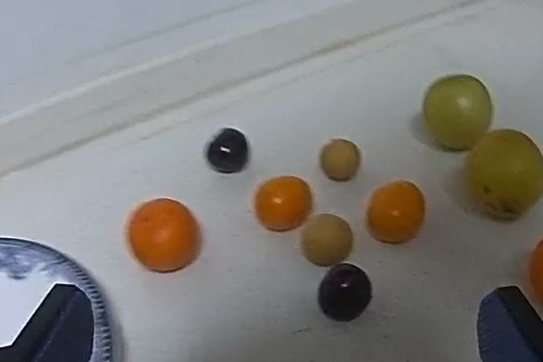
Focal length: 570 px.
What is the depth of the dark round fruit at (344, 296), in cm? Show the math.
Actual span: about 2.8 cm
Endpoints: (344, 263), (344, 320)
Apparent span = 320 - 263 = 57 px
Depth = focal length * actual span / apparent span = 570 * 2.8 / 57 = 28.0 cm
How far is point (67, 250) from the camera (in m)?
0.333
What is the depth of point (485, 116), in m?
0.356
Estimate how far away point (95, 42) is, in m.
0.425
